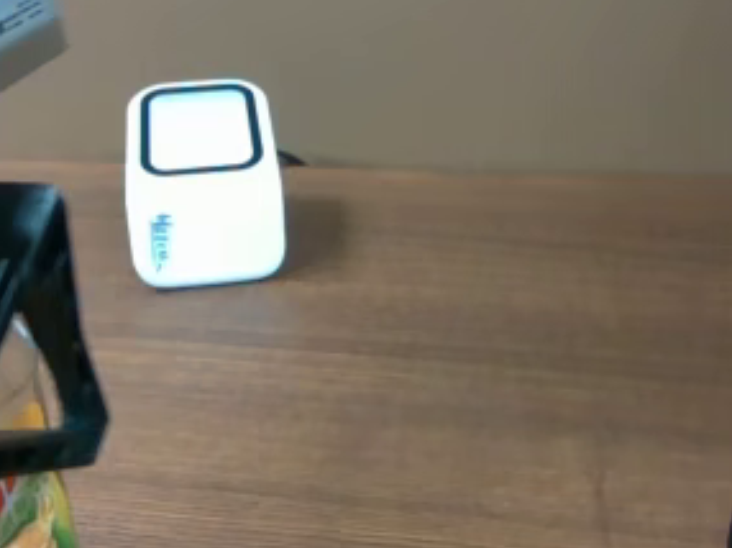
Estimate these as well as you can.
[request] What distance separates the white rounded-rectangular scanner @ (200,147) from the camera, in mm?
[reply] About 503 mm.
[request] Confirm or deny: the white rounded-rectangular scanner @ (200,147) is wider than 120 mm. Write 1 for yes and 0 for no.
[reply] 0
